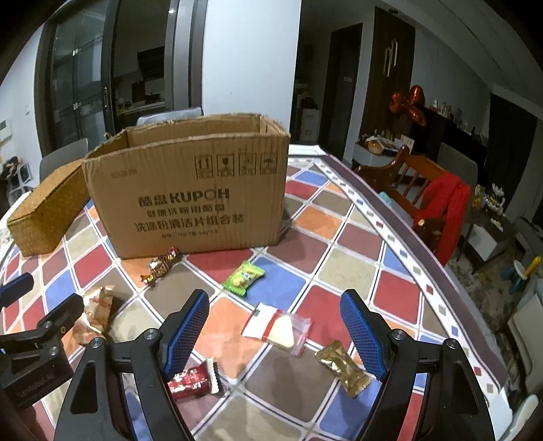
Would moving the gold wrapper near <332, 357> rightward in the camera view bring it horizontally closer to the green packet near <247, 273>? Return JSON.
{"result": "no"}
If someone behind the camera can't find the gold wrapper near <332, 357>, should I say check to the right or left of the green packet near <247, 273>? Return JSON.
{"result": "right"}
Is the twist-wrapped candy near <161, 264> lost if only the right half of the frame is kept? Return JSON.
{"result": "yes"}
